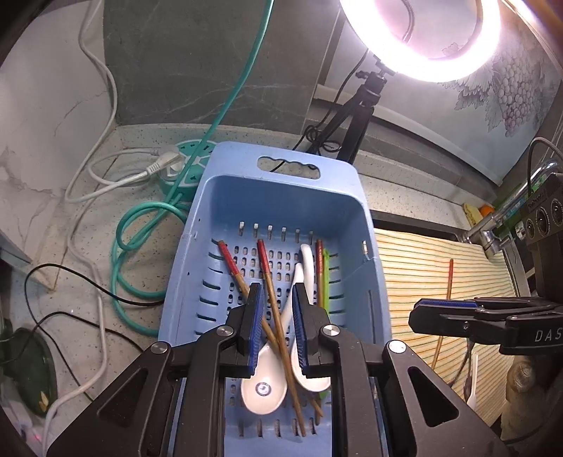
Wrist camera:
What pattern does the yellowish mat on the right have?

Thin dark stripes

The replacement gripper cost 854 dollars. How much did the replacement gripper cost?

854 dollars

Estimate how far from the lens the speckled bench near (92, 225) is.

Approx. 23.0 centimetres

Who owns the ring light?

Can't tell from the photo

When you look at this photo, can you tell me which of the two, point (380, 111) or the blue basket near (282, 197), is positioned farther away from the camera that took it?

Point (380, 111)

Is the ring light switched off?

No

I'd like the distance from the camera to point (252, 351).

Approx. 7.3 centimetres

